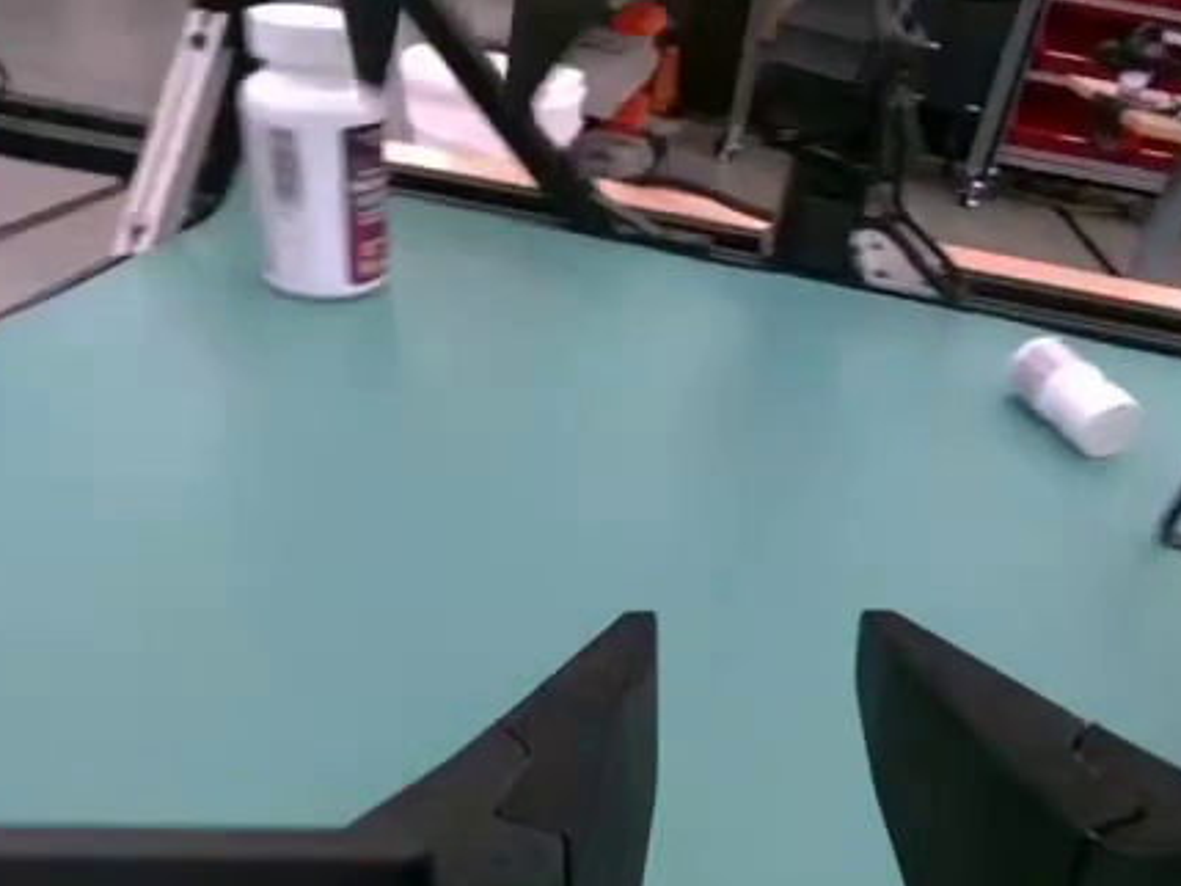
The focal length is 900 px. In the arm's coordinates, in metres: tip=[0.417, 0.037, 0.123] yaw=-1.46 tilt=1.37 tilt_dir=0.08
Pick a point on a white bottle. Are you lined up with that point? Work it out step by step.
White bottle: at (309, 105)
Spot straight below the gripper: below the picture
Gap right in the picture ≈ -0.176 m
Gap up in the picture ≈ 0.357 m
Picture right, in the arm's axes = (cos(yaw), sin(yaw)) = (cos(-1.46), sin(-1.46)) = (0.111, -0.994)
Picture up, in the arm's axes = (-sin(yaw), cos(yaw)) = (0.994, 0.111)
Move = gap right × picture right + gap up × picture up = -0.176 × (0.111, -0.994) + 0.357 × (0.994, 0.111) = (0.335, 0.215) m
Goal = tip + move = (0.417, 0.037) + (0.335, 0.215) = (0.752, 0.252) m
Distance to move = √(0.335² + 0.215²) = 0.398 m
Lined up (within 0.02 m)? 0.398 ≥ 0.02, so no
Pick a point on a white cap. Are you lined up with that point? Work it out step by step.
White cap: at (295, 34)
Spot straight below the gripper: below the picture
Gap right in the picture ≈ -0.182 m
Gap up in the picture ≈ 0.362 m
Picture right, in the arm's axes = (cos(yaw), sin(yaw)) = (cos(-1.46), sin(-1.46)) = (0.111, -0.994)
Picture up, in the arm's axes = (-sin(yaw), cos(yaw)) = (0.994, 0.111)
Move = gap right × picture right + gap up × picture up = -0.182 × (0.111, -0.994) + 0.362 × (0.994, 0.111) = (0.340, 0.221) m
Goal = tip + move = (0.417, 0.037) + (0.340, 0.221) = (0.757, 0.258) m
Distance to move = √(0.340² + 0.221²) = 0.406 m
Lined up (within 0.02 m)? 0.406 ≥ 0.02, so no
